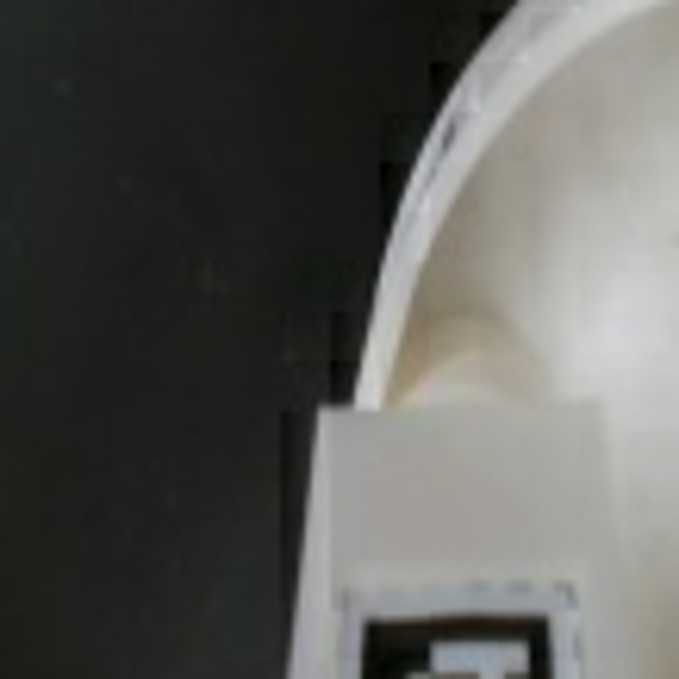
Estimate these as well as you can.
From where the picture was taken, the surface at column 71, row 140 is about 0.164 m away.
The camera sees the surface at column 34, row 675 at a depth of 0.180 m.
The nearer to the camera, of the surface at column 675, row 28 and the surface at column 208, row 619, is the surface at column 675, row 28.
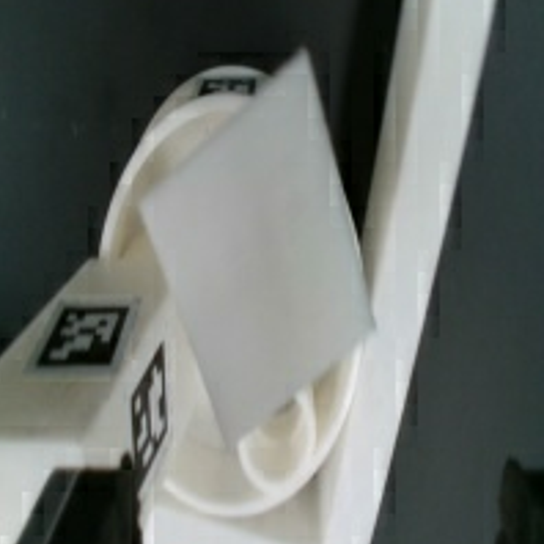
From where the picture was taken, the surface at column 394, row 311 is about 0.163 m away.
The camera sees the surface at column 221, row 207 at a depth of 0.081 m.
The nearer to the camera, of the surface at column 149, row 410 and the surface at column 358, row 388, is the surface at column 149, row 410.
